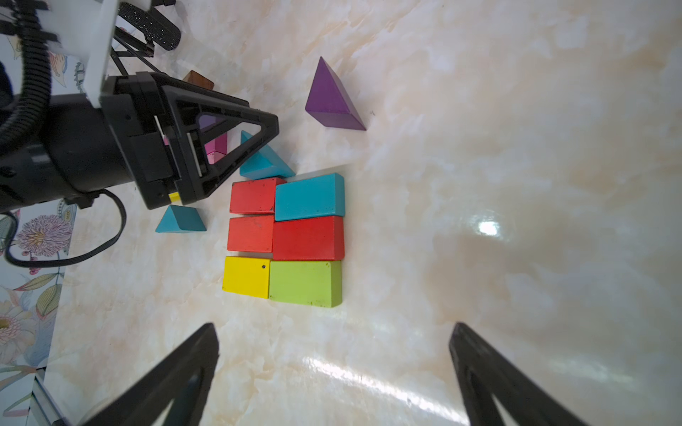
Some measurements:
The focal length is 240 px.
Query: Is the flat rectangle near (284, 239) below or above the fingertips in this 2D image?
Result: above
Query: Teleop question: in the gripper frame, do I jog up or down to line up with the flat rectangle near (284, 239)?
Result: down
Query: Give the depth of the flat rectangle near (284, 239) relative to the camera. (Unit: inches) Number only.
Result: 7.7
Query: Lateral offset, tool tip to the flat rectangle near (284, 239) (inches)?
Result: left: 1.6
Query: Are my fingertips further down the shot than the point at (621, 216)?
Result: yes
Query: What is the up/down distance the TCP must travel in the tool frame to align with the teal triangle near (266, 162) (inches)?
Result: up: 1.1
